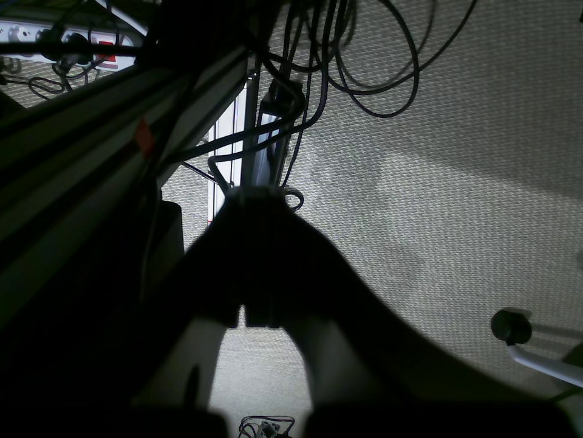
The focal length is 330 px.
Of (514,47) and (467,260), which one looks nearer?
(514,47)

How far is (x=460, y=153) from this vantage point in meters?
0.578

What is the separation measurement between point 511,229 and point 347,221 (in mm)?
297

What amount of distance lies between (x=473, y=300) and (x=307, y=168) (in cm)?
48.5

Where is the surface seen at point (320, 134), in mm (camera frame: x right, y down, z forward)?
(47, -142, 568)

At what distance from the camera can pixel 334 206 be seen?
0.649 metres

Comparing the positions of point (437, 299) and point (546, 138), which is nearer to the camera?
point (546, 138)

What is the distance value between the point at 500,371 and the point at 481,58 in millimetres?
792

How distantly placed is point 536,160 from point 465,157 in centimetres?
11.0

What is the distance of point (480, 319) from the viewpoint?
805 millimetres

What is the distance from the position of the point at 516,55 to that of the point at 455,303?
19.89 inches

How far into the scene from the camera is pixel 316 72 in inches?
20.30

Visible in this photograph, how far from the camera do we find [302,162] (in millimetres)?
600

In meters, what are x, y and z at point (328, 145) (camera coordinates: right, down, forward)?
(0.062, -0.126, 0.577)

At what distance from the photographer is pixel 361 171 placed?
0.604 meters

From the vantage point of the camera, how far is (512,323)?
767mm

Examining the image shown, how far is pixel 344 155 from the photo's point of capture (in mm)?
587

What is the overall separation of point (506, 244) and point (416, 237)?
166mm

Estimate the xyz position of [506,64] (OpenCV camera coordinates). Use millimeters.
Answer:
(301, -219, 500)

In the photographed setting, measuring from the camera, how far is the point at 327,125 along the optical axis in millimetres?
558
